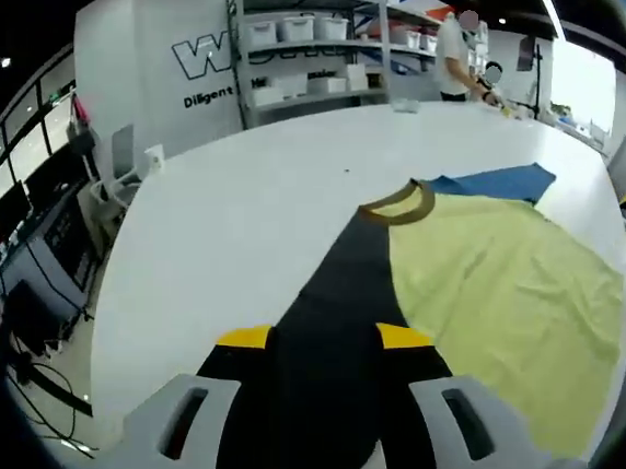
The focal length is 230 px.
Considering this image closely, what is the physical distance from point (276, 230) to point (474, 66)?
4403 millimetres

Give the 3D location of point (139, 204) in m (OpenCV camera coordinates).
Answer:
(-0.429, -0.065, 0.453)

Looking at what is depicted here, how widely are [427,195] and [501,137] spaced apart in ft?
2.058

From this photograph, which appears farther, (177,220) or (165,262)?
(177,220)

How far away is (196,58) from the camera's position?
161.2 cm

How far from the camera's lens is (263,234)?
30.4 cm

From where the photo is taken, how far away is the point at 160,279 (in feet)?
0.843

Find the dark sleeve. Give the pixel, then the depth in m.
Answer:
(340, 300), 0.207 m

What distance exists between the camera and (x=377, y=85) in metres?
2.242

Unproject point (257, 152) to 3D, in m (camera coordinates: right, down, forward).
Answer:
(-0.148, -0.214, 0.576)

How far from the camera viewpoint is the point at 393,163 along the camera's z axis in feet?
1.410

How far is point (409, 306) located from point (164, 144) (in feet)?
8.277

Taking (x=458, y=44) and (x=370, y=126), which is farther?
(x=458, y=44)

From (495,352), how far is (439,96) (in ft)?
5.618

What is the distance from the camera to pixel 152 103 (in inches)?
62.90

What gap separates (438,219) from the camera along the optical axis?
0.901 feet

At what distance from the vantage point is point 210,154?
2.090 feet

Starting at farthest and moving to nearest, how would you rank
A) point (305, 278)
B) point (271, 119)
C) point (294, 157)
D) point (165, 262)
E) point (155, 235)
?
1. point (271, 119)
2. point (294, 157)
3. point (155, 235)
4. point (165, 262)
5. point (305, 278)
